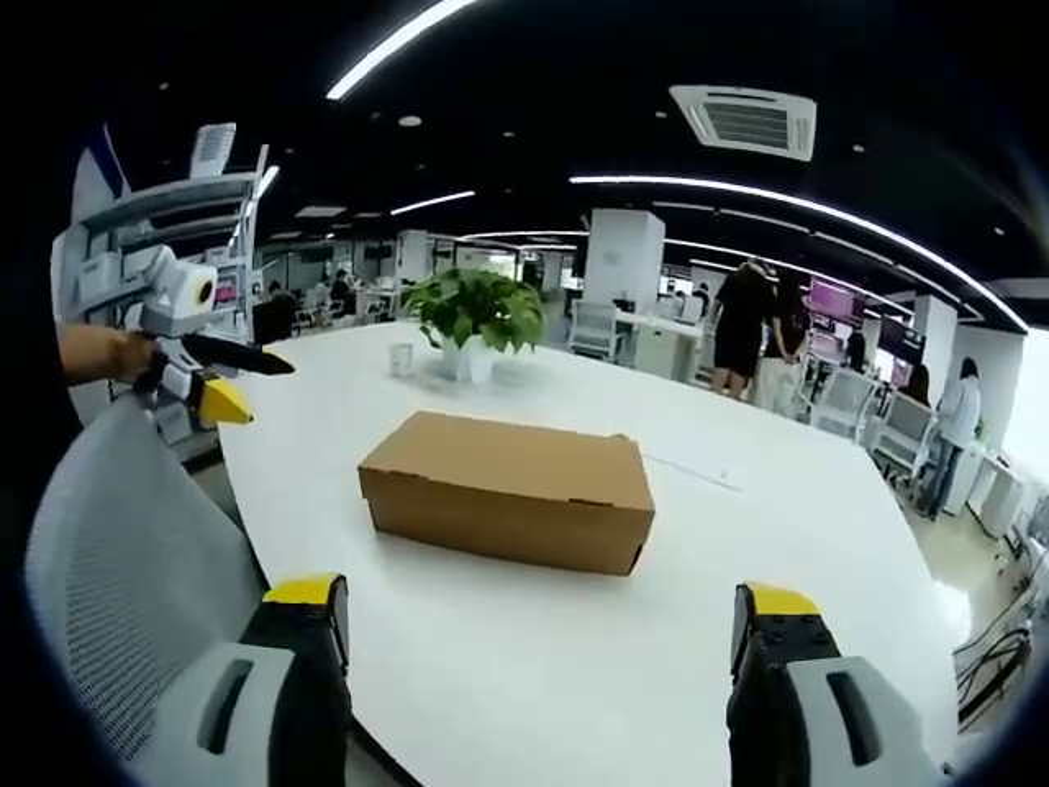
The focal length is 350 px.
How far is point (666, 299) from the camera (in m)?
5.288
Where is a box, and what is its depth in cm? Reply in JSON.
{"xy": [551, 499], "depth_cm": 30.6}
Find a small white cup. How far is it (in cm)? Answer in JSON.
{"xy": [399, 351], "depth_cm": 88.8}
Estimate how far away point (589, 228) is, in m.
5.234
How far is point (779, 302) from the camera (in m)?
2.141
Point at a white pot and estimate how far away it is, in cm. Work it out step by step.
Pixel: (467, 364)
Edge pixels: (443, 356), (494, 360)
Apparent span = √((494 - 443)² + (360 - 356)²) = 51 px
True span ≈ 13.8 cm
Depth = focal length · true span / apparent span = 350 · 13.8 / 51 = 94.7 cm
